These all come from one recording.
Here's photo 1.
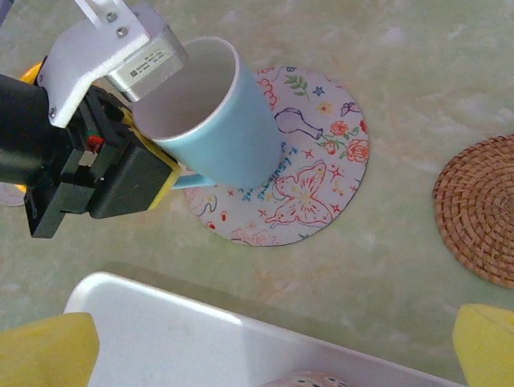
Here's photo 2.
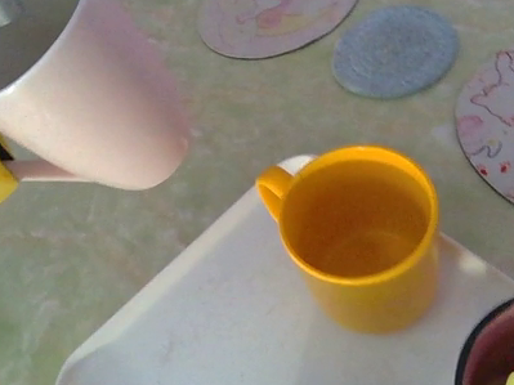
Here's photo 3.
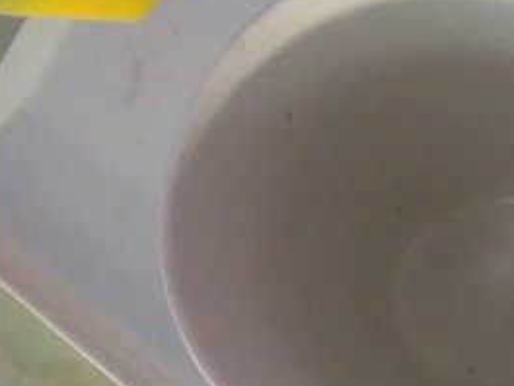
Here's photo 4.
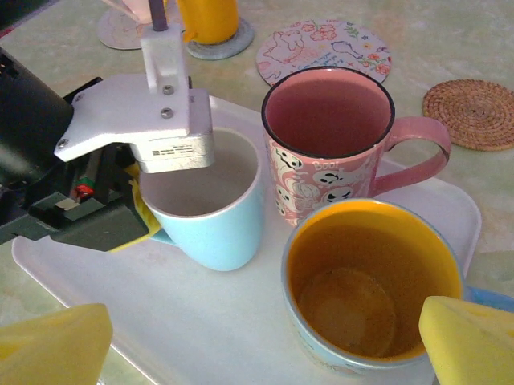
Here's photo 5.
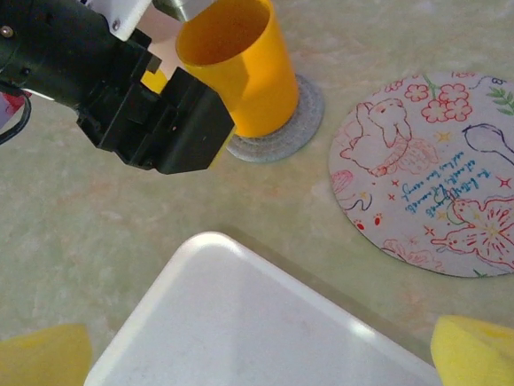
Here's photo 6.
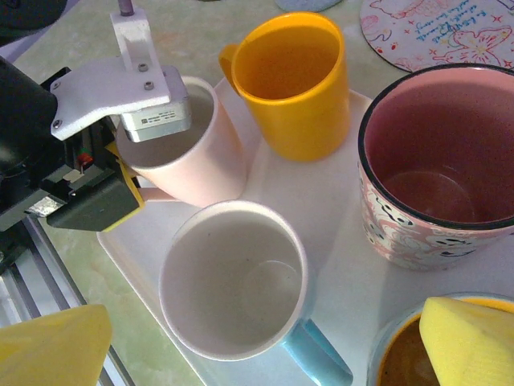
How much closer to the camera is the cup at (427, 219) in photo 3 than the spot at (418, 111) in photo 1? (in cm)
8.2cm
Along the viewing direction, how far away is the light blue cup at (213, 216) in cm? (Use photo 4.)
18.6cm
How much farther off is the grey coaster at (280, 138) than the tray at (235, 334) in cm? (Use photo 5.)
6.4cm
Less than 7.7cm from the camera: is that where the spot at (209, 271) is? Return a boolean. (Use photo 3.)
false
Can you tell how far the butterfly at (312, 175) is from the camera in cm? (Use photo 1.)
29.9cm
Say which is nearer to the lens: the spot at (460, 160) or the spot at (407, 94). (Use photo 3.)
the spot at (407, 94)
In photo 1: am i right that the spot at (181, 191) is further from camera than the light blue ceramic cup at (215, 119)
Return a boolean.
true
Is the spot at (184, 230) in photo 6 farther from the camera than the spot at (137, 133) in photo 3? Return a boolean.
false
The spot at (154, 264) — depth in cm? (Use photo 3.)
25.2cm
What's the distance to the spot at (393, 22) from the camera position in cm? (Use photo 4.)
45.0cm
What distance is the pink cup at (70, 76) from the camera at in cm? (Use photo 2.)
19.8cm
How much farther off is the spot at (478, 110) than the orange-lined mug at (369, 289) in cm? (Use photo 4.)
9.3cm
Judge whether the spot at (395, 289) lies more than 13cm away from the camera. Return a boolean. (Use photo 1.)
true
